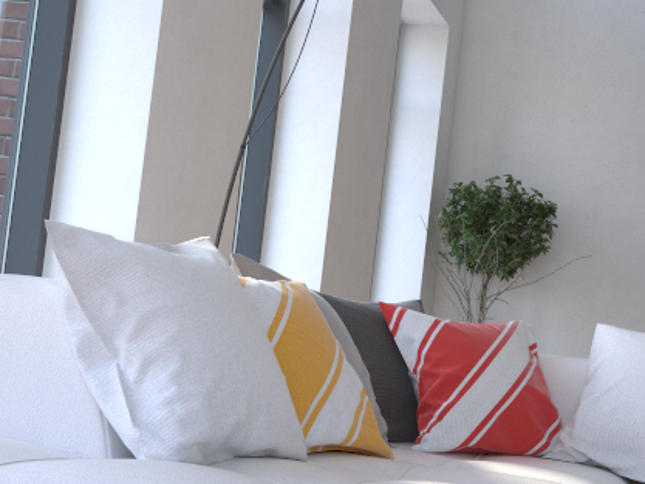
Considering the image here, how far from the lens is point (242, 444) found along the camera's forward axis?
8.20 feet

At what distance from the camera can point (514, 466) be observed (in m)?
3.20

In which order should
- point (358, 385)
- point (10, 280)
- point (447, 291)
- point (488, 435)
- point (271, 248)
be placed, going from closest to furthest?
point (10, 280)
point (358, 385)
point (488, 435)
point (271, 248)
point (447, 291)

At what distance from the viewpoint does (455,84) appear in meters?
9.74

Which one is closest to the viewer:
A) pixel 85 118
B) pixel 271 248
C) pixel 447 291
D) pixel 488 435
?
pixel 488 435

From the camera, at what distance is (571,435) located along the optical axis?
369 centimetres

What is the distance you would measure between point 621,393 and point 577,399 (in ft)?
0.86

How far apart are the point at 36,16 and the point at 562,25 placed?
5.42 metres

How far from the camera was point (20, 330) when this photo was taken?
98.8 inches

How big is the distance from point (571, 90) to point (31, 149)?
214 inches

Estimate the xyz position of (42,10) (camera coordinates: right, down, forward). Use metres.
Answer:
(-1.01, -0.84, 4.98)

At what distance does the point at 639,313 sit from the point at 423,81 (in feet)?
7.04

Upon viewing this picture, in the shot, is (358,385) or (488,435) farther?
(488,435)

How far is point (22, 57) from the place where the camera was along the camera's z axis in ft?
16.1

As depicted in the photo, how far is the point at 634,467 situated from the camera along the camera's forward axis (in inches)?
142

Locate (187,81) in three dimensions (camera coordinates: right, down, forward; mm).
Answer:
(-507, -605, 5174)

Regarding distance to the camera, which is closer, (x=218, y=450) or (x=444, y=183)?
(x=218, y=450)

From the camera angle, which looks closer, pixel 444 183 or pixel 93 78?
pixel 93 78

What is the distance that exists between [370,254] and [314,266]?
92cm

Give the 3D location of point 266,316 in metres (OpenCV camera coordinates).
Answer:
(-0.12, 0.16, 2.87)

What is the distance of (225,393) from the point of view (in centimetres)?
243

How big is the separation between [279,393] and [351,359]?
741 mm

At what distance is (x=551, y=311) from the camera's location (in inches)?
371
